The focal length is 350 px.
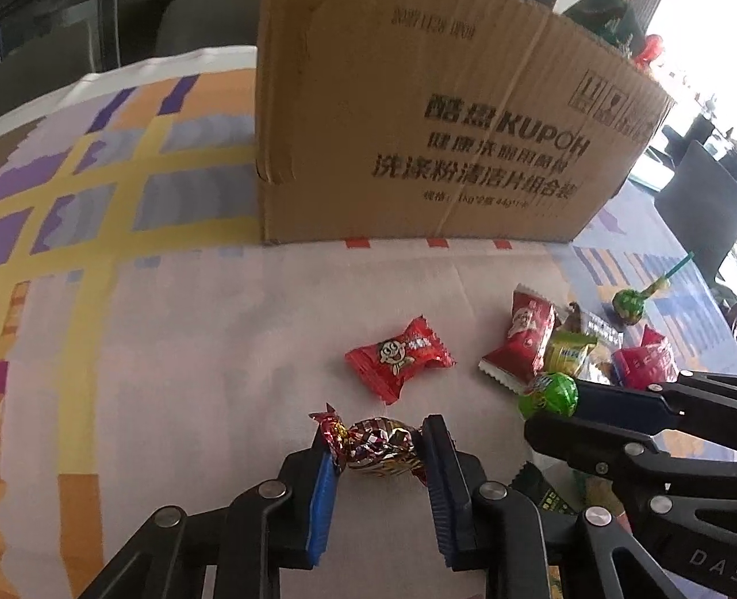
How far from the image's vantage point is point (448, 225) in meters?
0.202

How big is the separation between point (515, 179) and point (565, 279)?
88mm

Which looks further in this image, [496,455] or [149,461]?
[496,455]

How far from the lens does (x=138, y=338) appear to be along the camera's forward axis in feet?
0.457

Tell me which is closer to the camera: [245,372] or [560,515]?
[560,515]

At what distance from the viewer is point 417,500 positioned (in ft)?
0.399

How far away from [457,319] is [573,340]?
65mm

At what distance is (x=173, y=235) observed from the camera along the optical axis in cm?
17.9

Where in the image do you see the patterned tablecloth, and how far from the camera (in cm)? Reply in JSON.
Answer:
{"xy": [99, 347], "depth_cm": 13.2}

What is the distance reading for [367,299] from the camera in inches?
6.90

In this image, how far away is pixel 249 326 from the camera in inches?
6.09

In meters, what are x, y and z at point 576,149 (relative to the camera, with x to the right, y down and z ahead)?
(0.114, -0.087, 0.159)

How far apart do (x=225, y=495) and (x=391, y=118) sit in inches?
6.39

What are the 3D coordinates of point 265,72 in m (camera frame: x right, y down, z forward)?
(-0.038, -0.083, 0.106)

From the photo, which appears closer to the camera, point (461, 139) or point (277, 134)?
point (277, 134)

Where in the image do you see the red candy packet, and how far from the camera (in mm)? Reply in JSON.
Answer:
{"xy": [398, 360], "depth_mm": 144}

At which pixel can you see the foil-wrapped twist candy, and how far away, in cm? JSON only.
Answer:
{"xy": [375, 443], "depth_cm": 10.4}

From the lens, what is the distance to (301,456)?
3.69 inches

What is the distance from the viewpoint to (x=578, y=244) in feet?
0.829

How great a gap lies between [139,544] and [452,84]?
0.584ft
